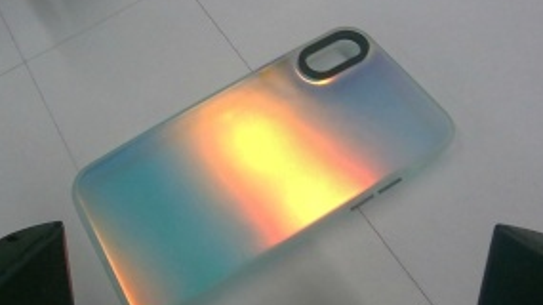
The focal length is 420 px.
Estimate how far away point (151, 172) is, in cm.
17.9
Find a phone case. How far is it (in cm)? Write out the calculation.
Location: (311, 136)
Opposite edges: (101, 258), (407, 76)
Size in the image = √((407 − 101)² + (258 − 76)²) = 356 px
True size ≈ 15.3 cm
Distance from the camera = focal length × true size / size in the image = 420 × 15.3 / 356 = 18.1 cm
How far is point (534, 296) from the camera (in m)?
0.078
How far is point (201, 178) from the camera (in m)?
0.176
